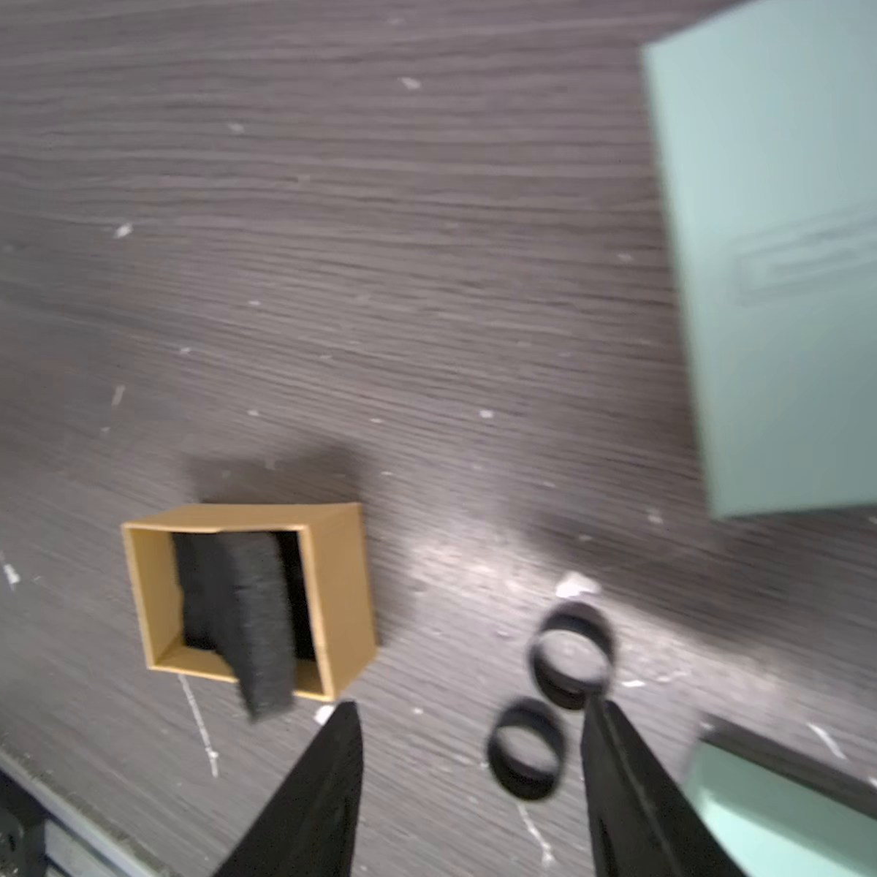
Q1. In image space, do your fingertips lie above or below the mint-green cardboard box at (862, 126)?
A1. below

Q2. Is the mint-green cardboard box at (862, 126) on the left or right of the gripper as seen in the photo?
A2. right

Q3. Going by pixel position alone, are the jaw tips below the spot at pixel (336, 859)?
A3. no

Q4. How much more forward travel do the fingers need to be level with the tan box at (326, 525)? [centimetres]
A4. 5.3 centimetres

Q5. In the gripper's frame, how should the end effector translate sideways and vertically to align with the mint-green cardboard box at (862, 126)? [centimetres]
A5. 5.7 centimetres to the right, 9.5 centimetres up

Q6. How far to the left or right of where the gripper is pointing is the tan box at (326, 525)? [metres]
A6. 0.047 metres to the left

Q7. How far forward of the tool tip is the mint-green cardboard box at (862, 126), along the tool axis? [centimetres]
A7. 2.5 centimetres

